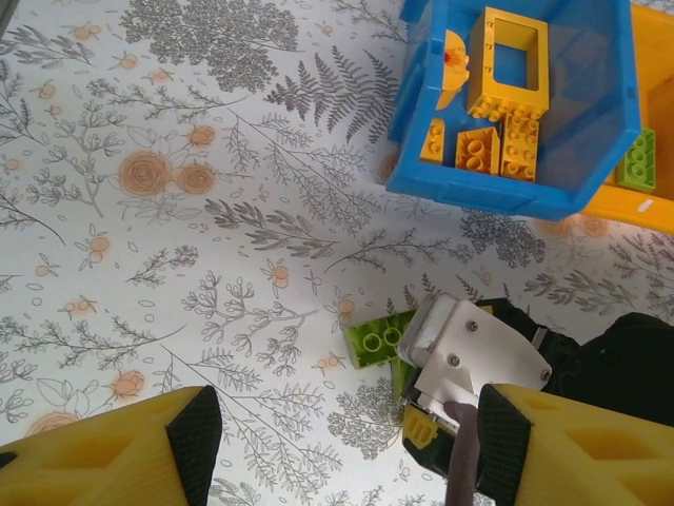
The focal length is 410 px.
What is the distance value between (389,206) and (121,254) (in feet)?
0.714

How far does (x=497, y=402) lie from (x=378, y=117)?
330 millimetres

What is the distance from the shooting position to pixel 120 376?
29.1cm

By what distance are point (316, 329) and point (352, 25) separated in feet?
0.957

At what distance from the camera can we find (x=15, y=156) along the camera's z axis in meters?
0.318

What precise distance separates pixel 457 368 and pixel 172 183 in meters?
0.259

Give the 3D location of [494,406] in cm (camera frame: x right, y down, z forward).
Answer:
(3.2, 3.2, 8.5)

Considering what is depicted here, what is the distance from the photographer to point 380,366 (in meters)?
0.320

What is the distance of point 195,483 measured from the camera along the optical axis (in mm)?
80

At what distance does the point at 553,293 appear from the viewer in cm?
35.8

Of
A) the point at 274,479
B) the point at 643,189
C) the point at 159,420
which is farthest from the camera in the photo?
the point at 643,189

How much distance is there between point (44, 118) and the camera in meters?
0.329

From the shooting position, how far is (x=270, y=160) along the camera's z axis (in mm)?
349

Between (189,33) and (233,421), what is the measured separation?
0.333m

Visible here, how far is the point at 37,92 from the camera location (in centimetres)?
33.3

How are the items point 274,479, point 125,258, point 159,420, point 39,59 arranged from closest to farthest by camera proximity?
point 159,420
point 274,479
point 125,258
point 39,59

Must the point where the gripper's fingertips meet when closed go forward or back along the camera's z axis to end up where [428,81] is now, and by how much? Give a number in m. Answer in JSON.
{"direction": "forward", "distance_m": 0.165}

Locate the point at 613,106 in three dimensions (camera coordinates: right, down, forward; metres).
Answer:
(0.194, -0.104, 0.288)

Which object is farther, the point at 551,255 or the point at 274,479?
the point at 551,255

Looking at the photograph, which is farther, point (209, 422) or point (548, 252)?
point (548, 252)

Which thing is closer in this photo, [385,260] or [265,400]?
[265,400]

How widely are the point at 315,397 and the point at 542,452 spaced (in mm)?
259

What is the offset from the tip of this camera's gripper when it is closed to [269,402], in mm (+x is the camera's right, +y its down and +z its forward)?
(-55, 75, 208)

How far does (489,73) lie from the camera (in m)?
0.362

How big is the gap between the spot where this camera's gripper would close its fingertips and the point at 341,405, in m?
0.229

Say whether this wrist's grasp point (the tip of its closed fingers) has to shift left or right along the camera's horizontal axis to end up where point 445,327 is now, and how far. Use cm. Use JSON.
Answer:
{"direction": "right", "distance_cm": 5.1}

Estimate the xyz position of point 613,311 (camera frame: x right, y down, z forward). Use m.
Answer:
(0.243, 0.051, 0.362)
